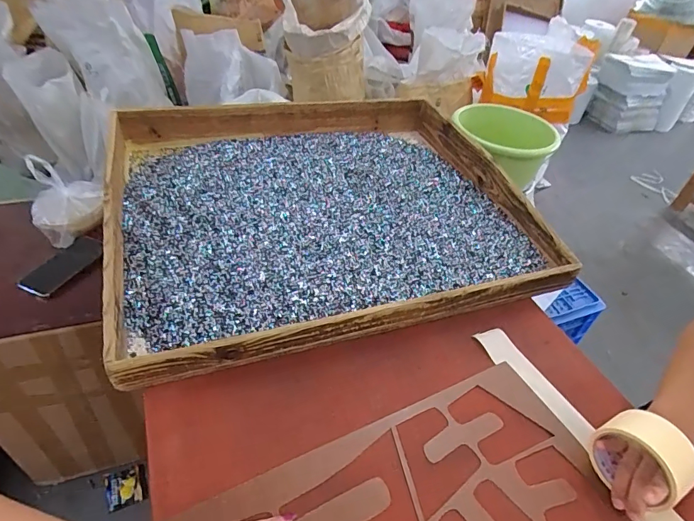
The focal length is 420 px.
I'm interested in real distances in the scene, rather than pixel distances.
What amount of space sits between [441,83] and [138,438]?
173.3cm

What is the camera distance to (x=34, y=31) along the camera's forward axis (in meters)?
1.837

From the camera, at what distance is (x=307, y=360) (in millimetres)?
575

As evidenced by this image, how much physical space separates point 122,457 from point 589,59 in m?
2.019

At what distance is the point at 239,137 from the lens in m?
0.951

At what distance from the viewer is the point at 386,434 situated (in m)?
0.511

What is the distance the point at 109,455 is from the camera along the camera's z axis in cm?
104.7

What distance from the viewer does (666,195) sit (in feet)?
7.678

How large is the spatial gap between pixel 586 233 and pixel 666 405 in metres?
1.708

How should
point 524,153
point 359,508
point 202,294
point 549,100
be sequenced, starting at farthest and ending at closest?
1. point 549,100
2. point 524,153
3. point 202,294
4. point 359,508

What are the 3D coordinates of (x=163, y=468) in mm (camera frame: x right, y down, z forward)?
(-194, 220, 452)

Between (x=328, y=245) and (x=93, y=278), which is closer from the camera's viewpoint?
(x=328, y=245)

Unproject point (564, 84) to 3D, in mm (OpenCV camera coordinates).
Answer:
(859, -696, 1660)

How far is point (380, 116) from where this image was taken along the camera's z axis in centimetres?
105.9

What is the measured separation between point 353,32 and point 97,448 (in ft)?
5.129

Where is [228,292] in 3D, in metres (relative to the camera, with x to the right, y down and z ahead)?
(-0.171, 0.046, 0.613)

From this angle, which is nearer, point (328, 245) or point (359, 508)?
point (359, 508)

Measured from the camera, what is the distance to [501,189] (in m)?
0.839

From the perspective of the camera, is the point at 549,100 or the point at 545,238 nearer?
the point at 545,238

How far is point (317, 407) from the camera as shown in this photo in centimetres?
52.7

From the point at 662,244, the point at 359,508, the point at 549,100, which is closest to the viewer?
the point at 359,508

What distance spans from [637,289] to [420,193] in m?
1.374

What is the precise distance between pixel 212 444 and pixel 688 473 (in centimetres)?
50.9
